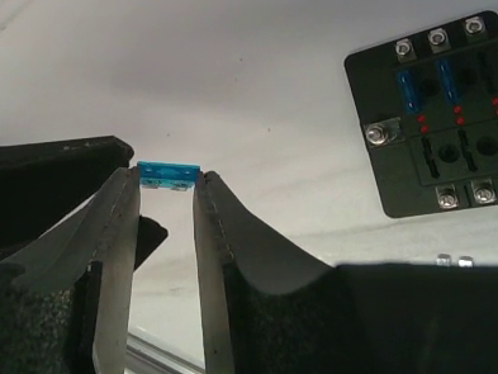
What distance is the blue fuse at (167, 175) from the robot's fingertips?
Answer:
0.4 cm
